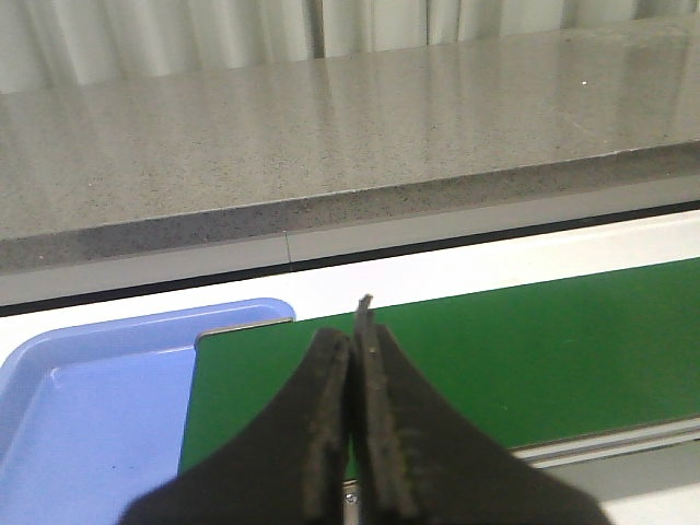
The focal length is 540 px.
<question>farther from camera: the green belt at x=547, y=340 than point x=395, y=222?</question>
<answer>no</answer>
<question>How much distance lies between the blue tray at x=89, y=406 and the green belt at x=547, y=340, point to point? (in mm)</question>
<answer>roughly 379 mm</answer>
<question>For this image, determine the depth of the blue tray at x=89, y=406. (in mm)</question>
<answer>roughly 465 mm</answer>
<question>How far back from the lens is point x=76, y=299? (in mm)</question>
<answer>roughly 592 mm</answer>
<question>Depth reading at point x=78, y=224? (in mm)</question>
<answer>roughly 549 mm</answer>
